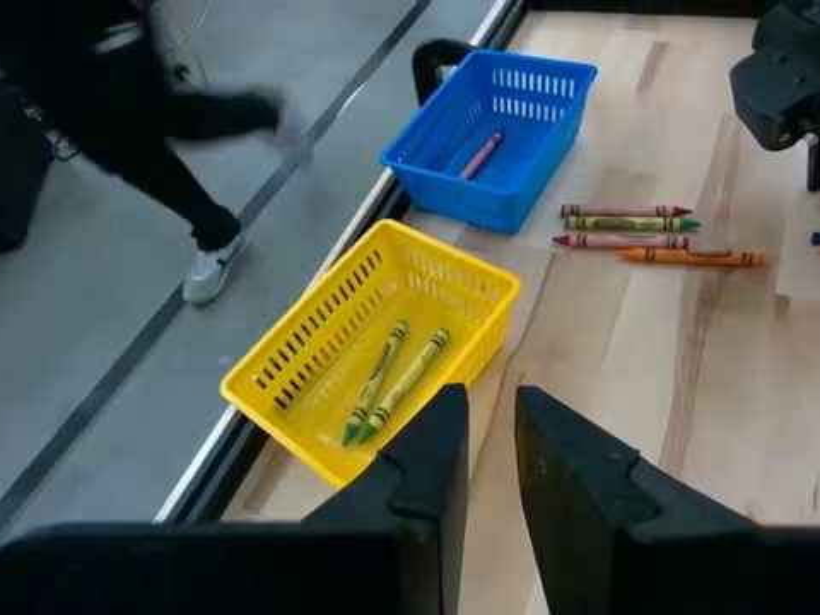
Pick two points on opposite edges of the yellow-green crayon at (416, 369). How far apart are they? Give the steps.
Actual size ≈ 9.0 cm
Endpoints: (360, 442), (447, 330)
Size in pixels = √((447 - 360)² + (442 - 330)²) = 142 px
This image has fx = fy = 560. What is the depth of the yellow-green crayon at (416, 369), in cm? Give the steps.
Depth = focal length · actual size / size in pixels = 560 · 9.0 / 142 = 35.5 cm
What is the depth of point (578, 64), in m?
0.429
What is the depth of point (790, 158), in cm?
41.2
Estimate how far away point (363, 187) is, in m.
1.753
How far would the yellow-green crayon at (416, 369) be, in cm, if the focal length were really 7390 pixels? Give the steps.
Depth = focal length · actual size / size in pixels = 7390 · 9.0 / 142 = 468.4 cm
